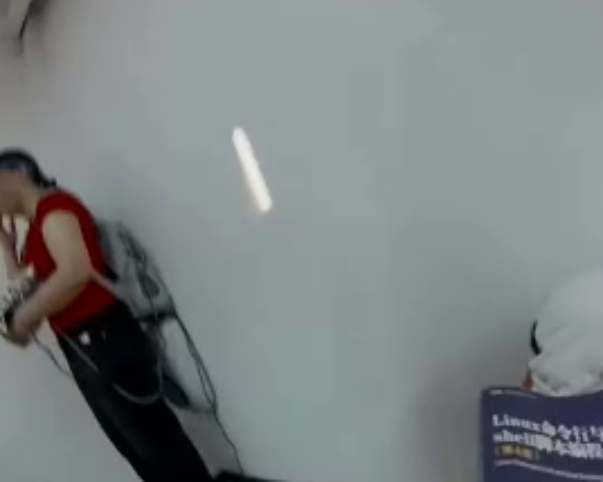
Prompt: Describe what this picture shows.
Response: A tilted, slightly blurry view shows a person in a red sleeveless top and dark trousers with cables hanging behind them, a pale grey surface with a bright streak of light, and part of a book with a white object above it.

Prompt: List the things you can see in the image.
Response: A person, a grey pack or bundle with cables, a bright streak of light, a book and a white object.

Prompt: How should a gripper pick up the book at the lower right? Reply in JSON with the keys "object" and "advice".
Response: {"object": "book", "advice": "Grip it firmly by the edges or spine, keep it closed, and avoid bending the cover or pages."}

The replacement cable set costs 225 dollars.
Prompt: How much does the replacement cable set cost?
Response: 225 dollars

Prompt: Tell me how far into the scene the book at (579, 460) sits, measured from the camera.
Response: 0.169 metres

